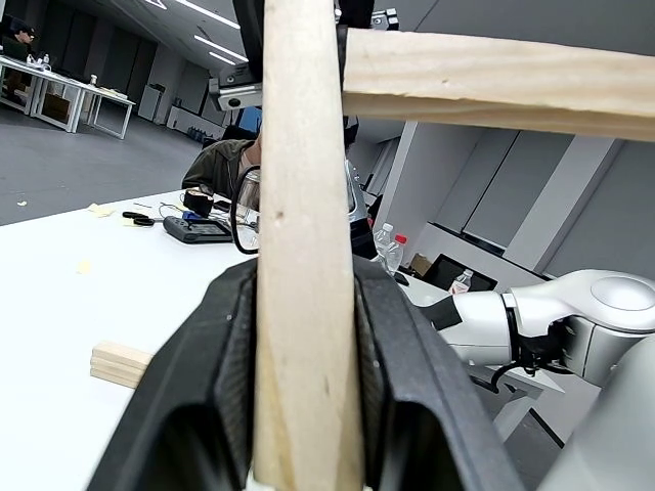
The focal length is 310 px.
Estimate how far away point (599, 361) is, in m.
0.286
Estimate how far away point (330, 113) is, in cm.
8.4
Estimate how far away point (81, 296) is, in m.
0.437
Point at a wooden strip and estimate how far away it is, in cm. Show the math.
Location: (403, 76)
Opposite edges: (497, 126), (505, 40)
Span in pixels = sqrt((505 - 497)^2 + (126 - 40)^2) = 86 px
True span ≈ 3.5 cm
Depth = focal length * true span / span in pixels = 310 * 3.5 / 86 = 12.6 cm
